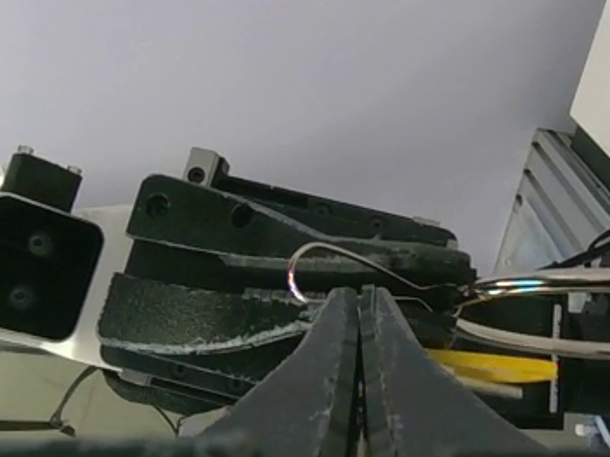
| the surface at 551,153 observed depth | 666 mm |
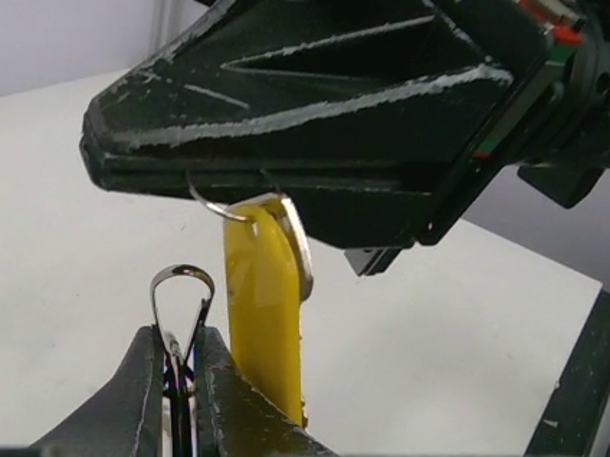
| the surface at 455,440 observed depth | 462 mm |
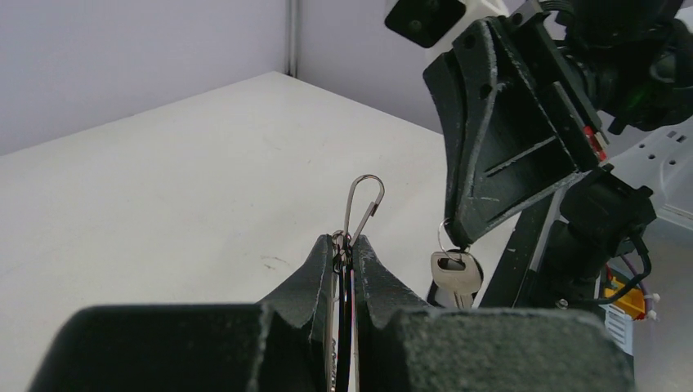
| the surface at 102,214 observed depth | 474 mm |
